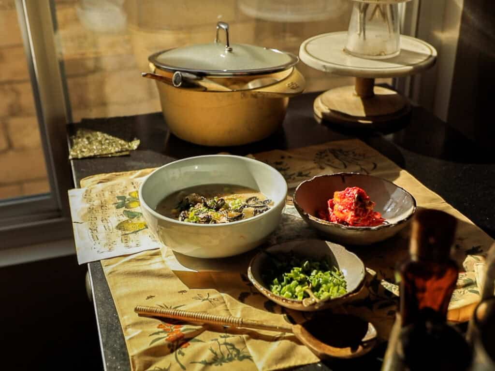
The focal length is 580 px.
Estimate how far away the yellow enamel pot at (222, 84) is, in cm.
119.1
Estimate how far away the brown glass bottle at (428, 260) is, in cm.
50.7
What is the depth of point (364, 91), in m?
1.313
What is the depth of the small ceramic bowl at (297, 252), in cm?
80.6
